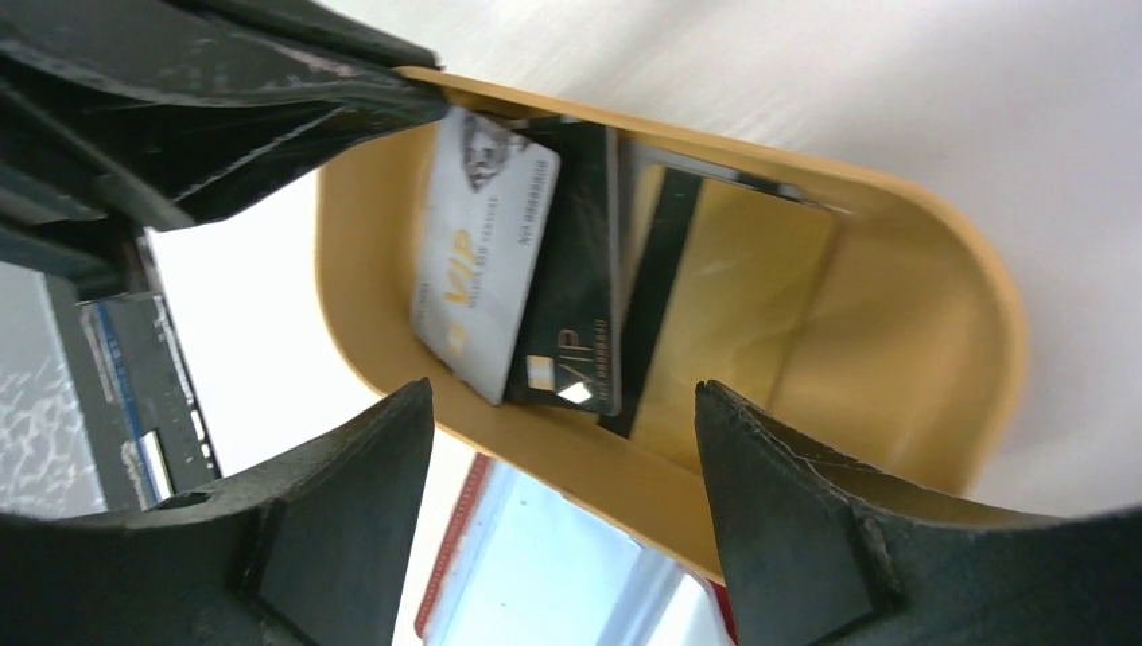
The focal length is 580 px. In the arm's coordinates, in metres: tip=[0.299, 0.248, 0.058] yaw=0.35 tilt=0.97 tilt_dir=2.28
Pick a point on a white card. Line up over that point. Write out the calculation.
White card: at (493, 168)
Where the gripper would land: (606, 380)
Error right in the image ~ -0.027 m
Error up in the image ~ 0.062 m
Image right, in the arm's axes = (cos(yaw), sin(yaw)) = (cos(0.35), sin(0.35)) = (0.939, 0.343)
Image up, in the arm's axes = (-sin(yaw), cos(yaw)) = (-0.343, 0.939)
Move = error right * image right + error up * image up = -0.027 * (0.939, 0.343) + 0.062 * (-0.343, 0.939) = (-0.047, 0.049) m
Target = tip + move = (0.299, 0.248) + (-0.047, 0.049) = (0.252, 0.297) m
Distance to move = sqrt((-0.047)**2 + 0.049**2) = 0.068 m
Lined up already (within 0.02 m)? 0.068 >= 0.02, so no
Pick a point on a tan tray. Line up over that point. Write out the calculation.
Tan tray: at (893, 382)
Where the gripper would land: (606, 380)
Error right in the image ~ 0.076 m
Error up in the image ~ 0.001 m
Image right, in the arm's axes = (cos(yaw), sin(yaw)) = (cos(0.35), sin(0.35)) = (0.939, 0.343)
Image up, in the arm's axes = (-sin(yaw), cos(yaw)) = (-0.343, 0.939)
Move = error right * image right + error up * image up = 0.076 * (0.939, 0.343) + 0.001 * (-0.343, 0.939) = (0.071, 0.027) m
Target = tip + move = (0.299, 0.248) + (0.071, 0.027) = (0.370, 0.275) m
Distance to move = sqrt(0.071**2 + 0.027**2) = 0.076 m
Lined up already (within 0.02 m)? 0.076 >= 0.02, so no
